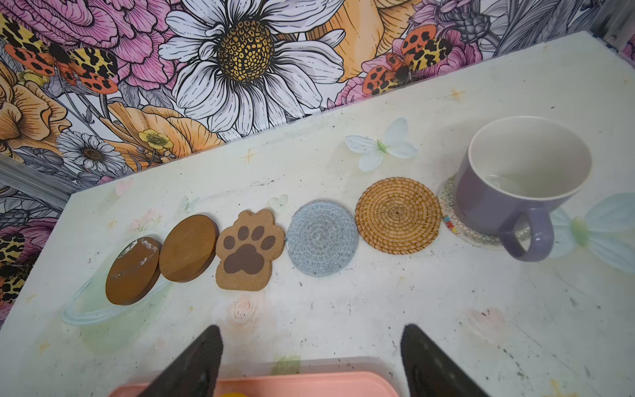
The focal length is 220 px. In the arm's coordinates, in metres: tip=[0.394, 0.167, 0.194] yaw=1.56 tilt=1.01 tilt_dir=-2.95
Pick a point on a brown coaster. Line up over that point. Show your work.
Brown coaster: pixel (398, 211)
Where the gripper would land: (359, 340)
Offset right in the picture ≈ 0.067 m
Offset up in the picture ≈ 0.141 m
Picture right, in the arm's axes = (cos(yaw), sin(yaw)) = (cos(1.56), sin(1.56)) = (0.011, 1.000)
Picture up, in the arm's axes = (-sin(yaw), cos(yaw)) = (-1.000, 0.011)
Move = offset right × picture right + offset up × picture up = 0.067 × (0.011, 1.000) + 0.141 × (-1.000, 0.011) = (-0.140, 0.069) m
Target = tip + move = (0.394, 0.167) + (-0.140, 0.069) = (0.254, 0.236) m
Length of the move = √((-0.140)² + 0.069²) = 0.156 m
Already lined up (within 0.02 m)? 0.156 ≥ 0.02, so no
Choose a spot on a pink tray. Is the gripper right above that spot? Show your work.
Pink tray: pixel (340, 383)
Where the gripper would land: (359, 340)
Offset right in the picture ≈ -0.023 m
Offset up in the picture ≈ -0.037 m
Picture right, in the arm's axes = (cos(yaw), sin(yaw)) = (cos(1.56), sin(1.56)) = (0.011, 1.000)
Picture up, in the arm's axes = (-sin(yaw), cos(yaw)) = (-1.000, 0.011)
Move = offset right × picture right + offset up × picture up = -0.023 × (0.011, 1.000) + (-0.037) × (-1.000, 0.011) = (0.037, -0.023) m
Target = tip + move = (0.394, 0.167) + (0.037, -0.023) = (0.431, 0.144) m
Length of the move = √(0.037² + (-0.023)²) = 0.044 m
Lined up (within 0.02 m)? 0.044 ≥ 0.02, so no
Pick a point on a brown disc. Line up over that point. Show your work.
Brown disc: pixel (133, 275)
Where the gripper would land: (359, 340)
Offset right in the picture ≈ -0.370 m
Offset up in the picture ≈ 0.097 m
Picture right, in the arm's axes = (cos(yaw), sin(yaw)) = (cos(1.56), sin(1.56)) = (0.011, 1.000)
Picture up, in the arm's axes = (-sin(yaw), cos(yaw)) = (-1.000, 0.011)
Move = offset right × picture right + offset up × picture up = -0.370 × (0.011, 1.000) + 0.097 × (-1.000, 0.011) = (-0.101, -0.369) m
Target = tip + move = (0.394, 0.167) + (-0.101, -0.369) = (0.293, -0.202) m
Length of the move = √((-0.101)² + (-0.369)²) = 0.383 m
Already lined up (within 0.02 m)? 0.383 ≥ 0.02, so no
